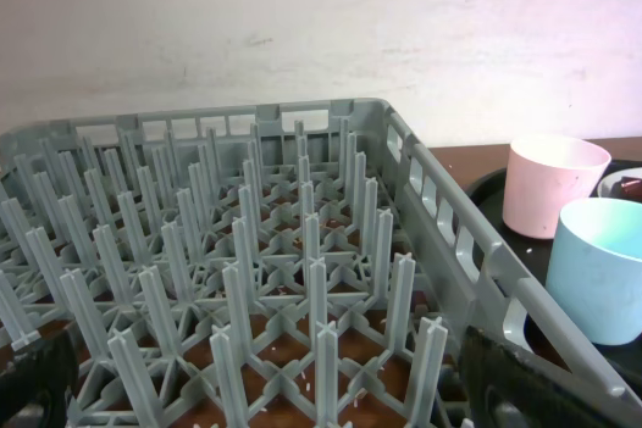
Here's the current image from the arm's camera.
In image coordinates where y increases downward, which object has the smaller y value: the light-blue cup at column 604, row 263 or the pink cup at column 580, row 159?
1: the pink cup 2: the light-blue cup
Answer: 1
If the gripper visits the pink cup at column 580, row 159 and then comes home, is the homeward part of the trip rightward as seen from the wrist camera?
1: yes 2: no
Answer: 2
Suppose a sound pulse were emitted from the camera. Which would it hit later, the pink cup at column 580, row 159 or the light-blue cup at column 604, row 263?
1: the light-blue cup 2: the pink cup
Answer: 2
If the camera focused exactly on the light-blue cup at column 604, row 263, would the pink cup at column 580, row 159 be blurred because it lies behind the focus or in front of the focus?
1: behind the focus 2: in front of the focus
Answer: 1
Taking image rows numbered from the bottom, is the row of the light-blue cup at column 604, row 263 minus the row of the pink cup at column 580, row 159 positive or negative?
1: positive 2: negative
Answer: 2
